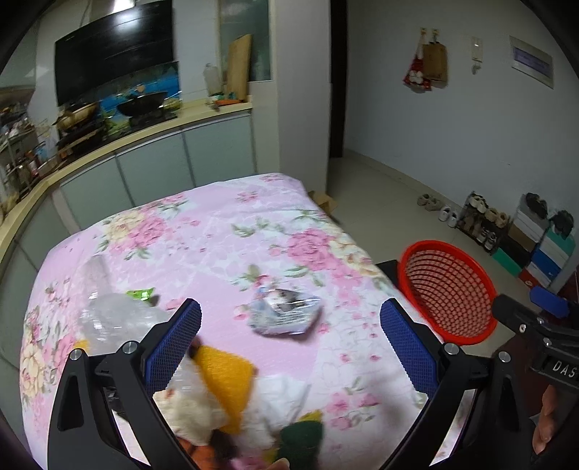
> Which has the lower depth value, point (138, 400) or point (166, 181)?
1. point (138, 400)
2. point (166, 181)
1.
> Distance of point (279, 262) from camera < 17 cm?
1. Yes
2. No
2.
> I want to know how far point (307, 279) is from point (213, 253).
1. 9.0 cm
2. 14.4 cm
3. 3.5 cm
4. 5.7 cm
2.
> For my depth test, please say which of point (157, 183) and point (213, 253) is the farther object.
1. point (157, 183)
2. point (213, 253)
1.
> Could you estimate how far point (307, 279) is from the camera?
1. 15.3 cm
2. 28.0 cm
2.
